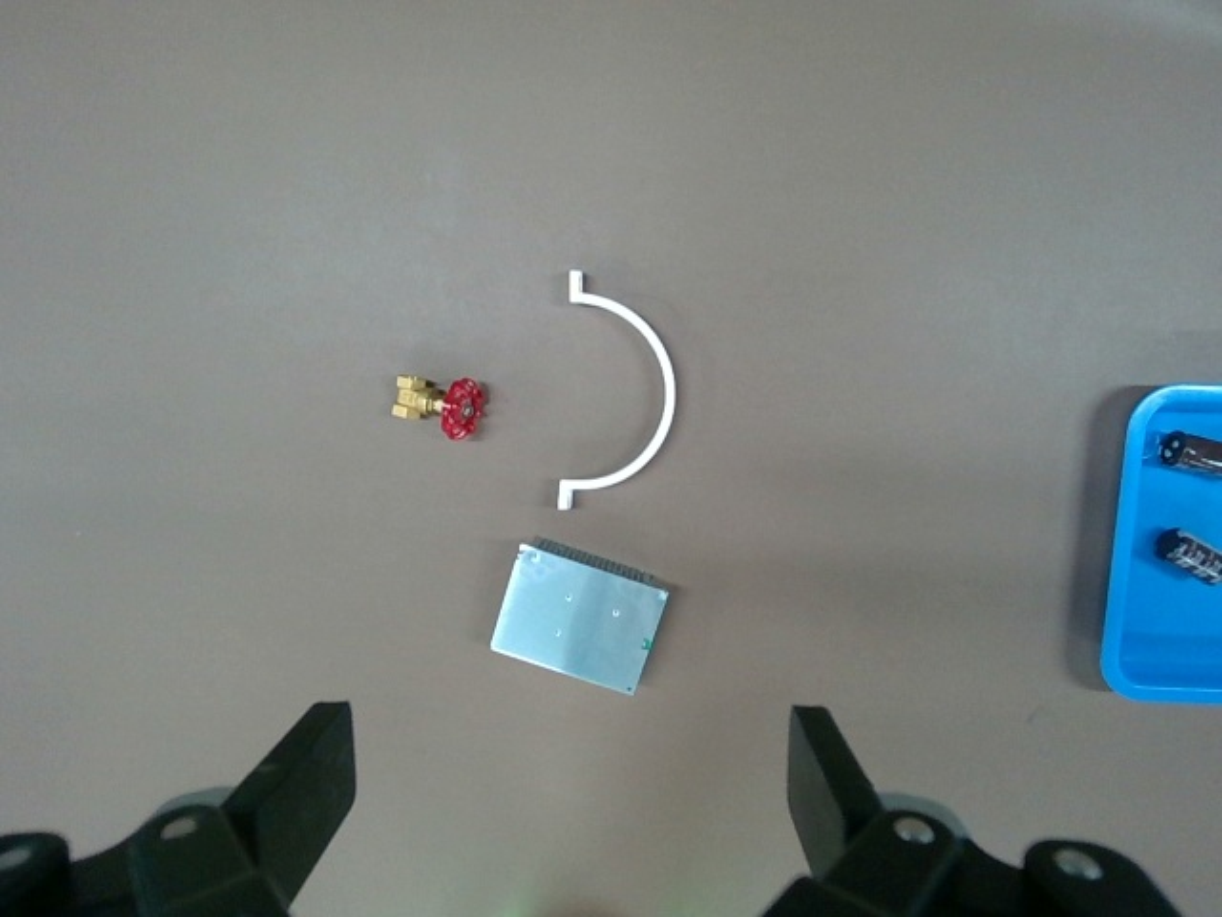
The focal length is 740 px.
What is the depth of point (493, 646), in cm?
63.3
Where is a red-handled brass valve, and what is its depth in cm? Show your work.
Pixel: (461, 409)
Edge pixels: (394, 406), (482, 409)
Size in the image = √((482 − 394)² + (409 − 406)²) = 88 px
True size ≈ 7.5 cm
Distance = focal length × true size ÷ size in the image = 740 × 7.5 ÷ 88 = 63.1 cm
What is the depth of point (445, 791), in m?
0.693
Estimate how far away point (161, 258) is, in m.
0.638
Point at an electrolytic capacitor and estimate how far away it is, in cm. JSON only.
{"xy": [1177, 545], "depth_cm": 60.2}
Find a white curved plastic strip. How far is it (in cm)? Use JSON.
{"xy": [579, 297], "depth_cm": 60.4}
